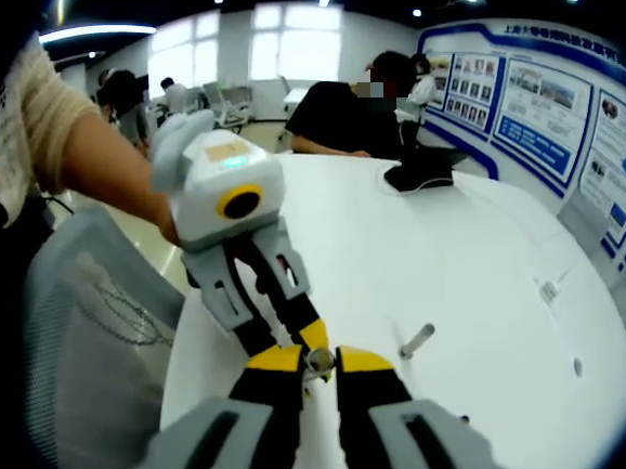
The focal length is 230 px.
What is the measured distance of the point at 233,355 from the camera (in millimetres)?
193

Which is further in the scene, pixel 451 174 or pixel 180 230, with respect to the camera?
pixel 451 174

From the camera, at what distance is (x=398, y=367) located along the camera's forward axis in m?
0.19

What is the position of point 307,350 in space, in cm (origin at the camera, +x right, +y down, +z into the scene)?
(-0.5, 8.1, 14.4)

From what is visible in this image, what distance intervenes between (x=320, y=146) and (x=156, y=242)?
1446mm

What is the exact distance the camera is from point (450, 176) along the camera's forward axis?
1.763 ft

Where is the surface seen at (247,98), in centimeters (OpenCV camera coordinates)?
(-128.3, -263.8, 371.4)

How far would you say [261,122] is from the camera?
13.776 ft

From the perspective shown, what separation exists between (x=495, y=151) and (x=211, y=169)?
2891 millimetres

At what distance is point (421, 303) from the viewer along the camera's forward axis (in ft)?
0.83

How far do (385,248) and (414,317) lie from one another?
12.1cm

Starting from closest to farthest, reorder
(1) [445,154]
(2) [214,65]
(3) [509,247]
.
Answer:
(3) [509,247], (1) [445,154], (2) [214,65]

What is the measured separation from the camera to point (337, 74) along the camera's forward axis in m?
3.51

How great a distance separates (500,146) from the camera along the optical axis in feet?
5.72

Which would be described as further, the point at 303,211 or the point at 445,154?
the point at 445,154

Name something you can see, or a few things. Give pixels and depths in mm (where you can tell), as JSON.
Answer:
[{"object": "pin", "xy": [417, 341], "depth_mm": 175}, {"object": "spring", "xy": [317, 360]}]

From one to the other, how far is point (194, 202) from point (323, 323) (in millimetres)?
115

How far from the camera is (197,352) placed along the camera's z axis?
189 millimetres
